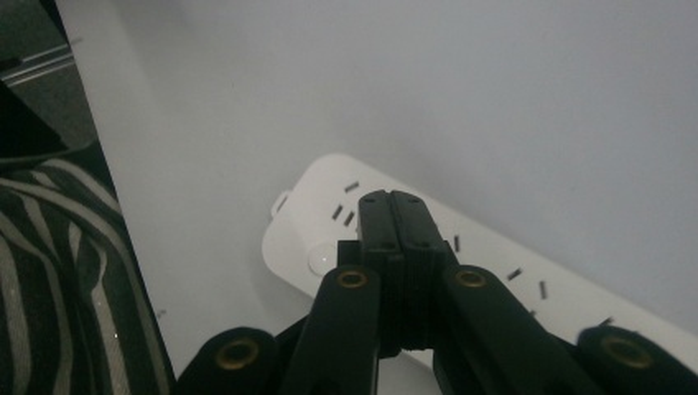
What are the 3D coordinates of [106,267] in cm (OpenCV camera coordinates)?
(-15.8, 4.6, 23.2)

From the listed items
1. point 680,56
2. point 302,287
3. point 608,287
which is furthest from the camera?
point 680,56

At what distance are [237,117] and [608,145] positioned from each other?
23.0cm

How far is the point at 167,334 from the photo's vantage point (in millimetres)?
181

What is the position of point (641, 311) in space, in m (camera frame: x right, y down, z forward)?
(0.128, 0.050, 0.155)

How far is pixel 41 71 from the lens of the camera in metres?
1.067

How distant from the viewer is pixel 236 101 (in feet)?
0.748

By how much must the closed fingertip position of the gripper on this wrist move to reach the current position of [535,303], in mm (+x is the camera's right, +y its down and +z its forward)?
(73, 40, 44)

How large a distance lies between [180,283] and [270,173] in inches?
3.04

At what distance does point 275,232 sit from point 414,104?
12.3 cm

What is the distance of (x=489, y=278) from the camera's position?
0.071 meters

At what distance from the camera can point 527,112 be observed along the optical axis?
0.742 feet

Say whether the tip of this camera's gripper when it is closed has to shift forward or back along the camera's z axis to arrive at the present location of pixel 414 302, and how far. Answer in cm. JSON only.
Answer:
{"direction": "back", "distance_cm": 3.6}

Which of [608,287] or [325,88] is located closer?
[608,287]

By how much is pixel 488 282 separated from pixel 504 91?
0.197 metres

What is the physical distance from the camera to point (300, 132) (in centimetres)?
22.1

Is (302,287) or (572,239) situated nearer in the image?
(302,287)

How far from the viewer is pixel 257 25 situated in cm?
24.9

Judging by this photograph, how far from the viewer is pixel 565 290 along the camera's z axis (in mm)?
158

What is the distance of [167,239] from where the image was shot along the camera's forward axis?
0.197 m

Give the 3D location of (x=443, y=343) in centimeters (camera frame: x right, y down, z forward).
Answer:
(1.9, 2.9, 7.1)

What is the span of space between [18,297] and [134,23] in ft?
0.616

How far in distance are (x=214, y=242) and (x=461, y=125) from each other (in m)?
0.162

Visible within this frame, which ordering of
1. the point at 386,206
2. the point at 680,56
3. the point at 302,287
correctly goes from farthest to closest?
1. the point at 680,56
2. the point at 302,287
3. the point at 386,206

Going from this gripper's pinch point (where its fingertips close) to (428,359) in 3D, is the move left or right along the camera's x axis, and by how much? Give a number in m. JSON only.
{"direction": "right", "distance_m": 0.030}

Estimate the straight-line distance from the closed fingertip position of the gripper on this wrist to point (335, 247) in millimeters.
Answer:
55
